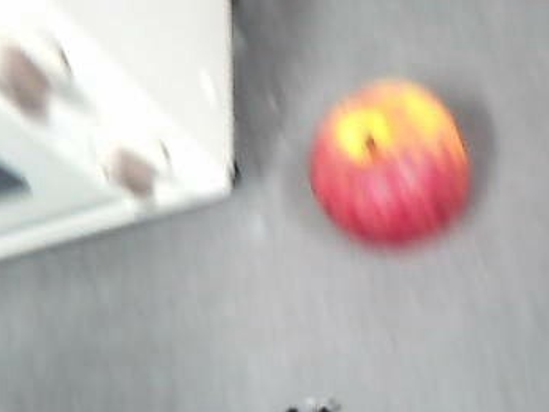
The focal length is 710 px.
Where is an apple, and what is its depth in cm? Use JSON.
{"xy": [390, 160], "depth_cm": 32.1}
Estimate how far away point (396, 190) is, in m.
0.322
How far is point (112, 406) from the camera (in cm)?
40.8
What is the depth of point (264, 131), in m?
0.442
